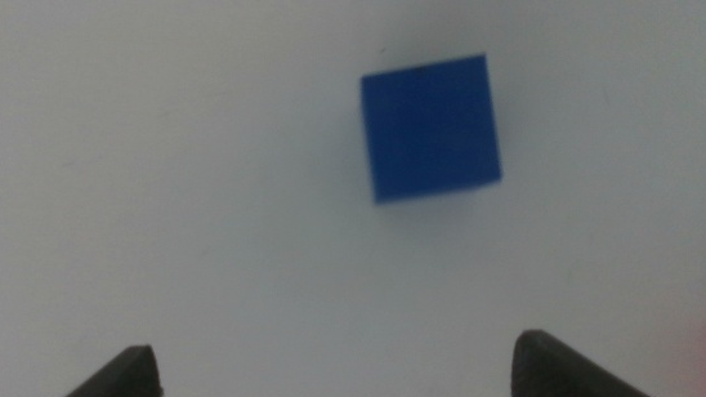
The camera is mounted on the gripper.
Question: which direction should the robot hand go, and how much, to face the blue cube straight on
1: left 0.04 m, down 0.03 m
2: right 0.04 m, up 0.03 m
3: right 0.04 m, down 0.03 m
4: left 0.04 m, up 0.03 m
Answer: 2

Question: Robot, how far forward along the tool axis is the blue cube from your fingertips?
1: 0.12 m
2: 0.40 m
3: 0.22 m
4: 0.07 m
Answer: 1

